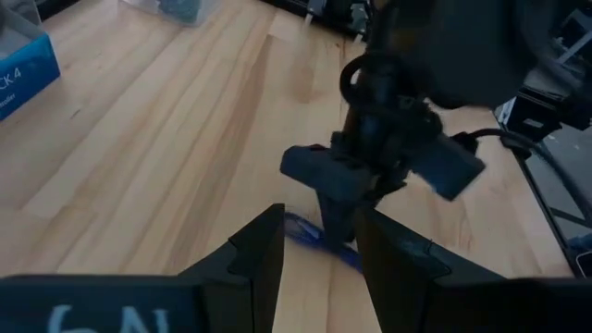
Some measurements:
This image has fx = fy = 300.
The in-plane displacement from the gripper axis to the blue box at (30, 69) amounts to 26.0 cm to the left and 4.8 cm up.
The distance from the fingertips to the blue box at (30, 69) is 32.7 cm.
